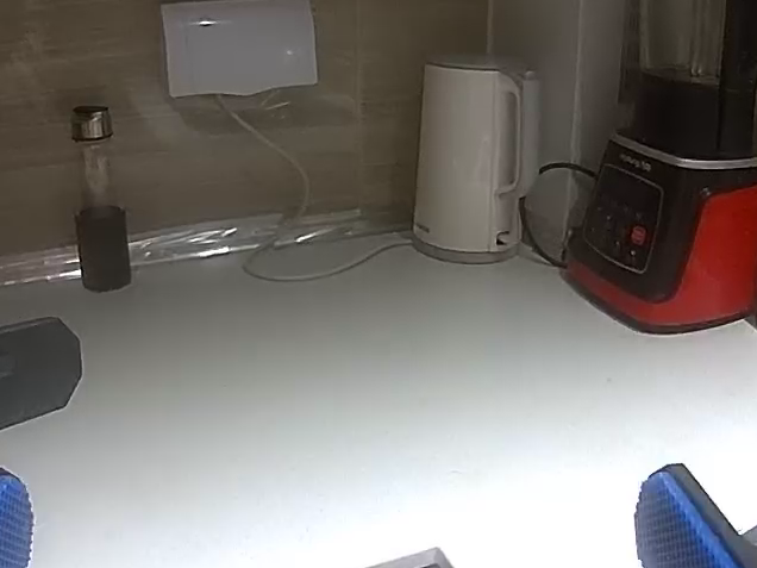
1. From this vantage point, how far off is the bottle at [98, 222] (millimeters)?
843 mm.
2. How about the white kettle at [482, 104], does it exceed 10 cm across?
yes
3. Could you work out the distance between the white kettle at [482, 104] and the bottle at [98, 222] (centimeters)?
Best guess: 48.2 cm.
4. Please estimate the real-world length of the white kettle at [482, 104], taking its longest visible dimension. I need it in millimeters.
Around 261 mm long.
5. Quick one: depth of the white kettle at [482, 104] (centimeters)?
The depth is 85.7 cm.
